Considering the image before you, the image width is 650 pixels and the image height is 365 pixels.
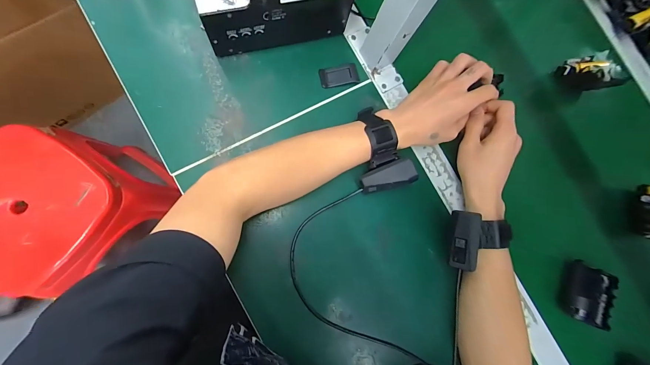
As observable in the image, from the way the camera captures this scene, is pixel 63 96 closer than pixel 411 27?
No

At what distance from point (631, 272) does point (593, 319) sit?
5.03 inches

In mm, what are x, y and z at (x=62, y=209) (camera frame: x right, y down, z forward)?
(-545, 56, 579)

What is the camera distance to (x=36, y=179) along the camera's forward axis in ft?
1.867

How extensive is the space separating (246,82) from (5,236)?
607 mm

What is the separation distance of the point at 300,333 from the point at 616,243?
1.795 feet

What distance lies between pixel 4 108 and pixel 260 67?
3.095ft

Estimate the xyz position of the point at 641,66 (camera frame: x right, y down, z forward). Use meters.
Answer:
(0.553, -0.204, 0.489)

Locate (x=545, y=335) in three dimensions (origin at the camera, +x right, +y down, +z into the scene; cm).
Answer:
(31.7, 22.2, 40.2)

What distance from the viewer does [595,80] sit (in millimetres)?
426

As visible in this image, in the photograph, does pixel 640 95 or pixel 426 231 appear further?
pixel 640 95

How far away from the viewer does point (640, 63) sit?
0.488m

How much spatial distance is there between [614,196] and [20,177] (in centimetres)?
110.2

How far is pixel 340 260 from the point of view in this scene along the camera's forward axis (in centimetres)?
37.6

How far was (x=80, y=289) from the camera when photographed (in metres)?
0.189

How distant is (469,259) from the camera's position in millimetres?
332

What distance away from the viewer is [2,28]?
57.3cm

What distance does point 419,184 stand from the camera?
0.397 m

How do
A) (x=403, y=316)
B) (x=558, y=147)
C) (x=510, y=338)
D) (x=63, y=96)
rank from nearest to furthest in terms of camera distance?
(x=510, y=338) → (x=403, y=316) → (x=558, y=147) → (x=63, y=96)

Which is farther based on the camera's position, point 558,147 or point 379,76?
point 558,147

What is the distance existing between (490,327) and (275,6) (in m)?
0.445

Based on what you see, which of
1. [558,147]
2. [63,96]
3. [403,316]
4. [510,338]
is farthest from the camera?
[63,96]

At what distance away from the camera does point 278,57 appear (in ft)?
1.287
